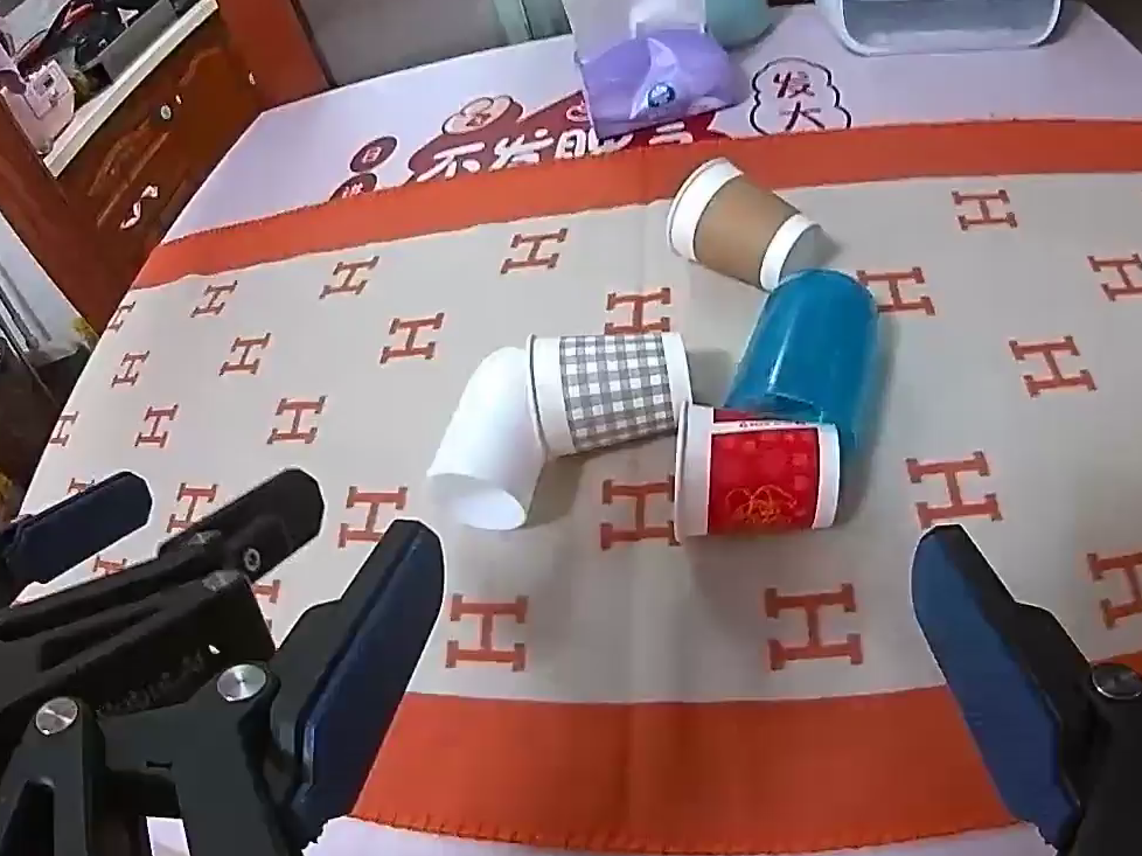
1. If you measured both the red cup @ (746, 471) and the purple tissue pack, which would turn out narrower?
the red cup
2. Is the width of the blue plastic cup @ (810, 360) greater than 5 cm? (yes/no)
yes
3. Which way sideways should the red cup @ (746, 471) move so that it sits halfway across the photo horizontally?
left
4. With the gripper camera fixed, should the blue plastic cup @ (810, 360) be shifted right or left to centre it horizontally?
left
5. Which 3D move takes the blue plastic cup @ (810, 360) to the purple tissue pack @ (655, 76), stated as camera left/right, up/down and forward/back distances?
left: 9.2 cm, up: 26.1 cm, forward: 25.1 cm
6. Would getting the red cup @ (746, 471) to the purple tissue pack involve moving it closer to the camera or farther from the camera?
farther
